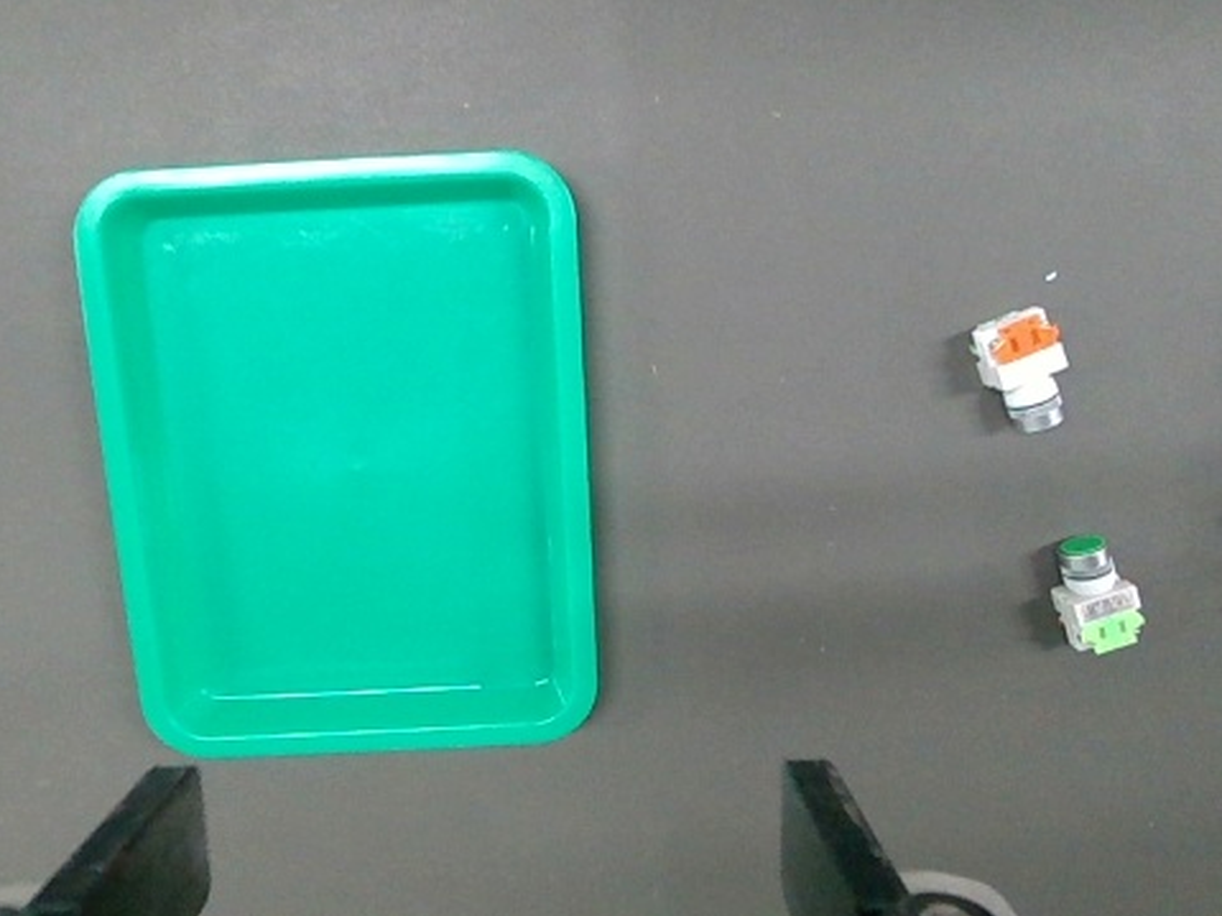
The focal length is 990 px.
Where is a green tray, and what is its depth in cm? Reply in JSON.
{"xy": [338, 366], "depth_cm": 55.6}
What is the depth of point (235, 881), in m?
0.623
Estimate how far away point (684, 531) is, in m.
0.578
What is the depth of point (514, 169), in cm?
51.2
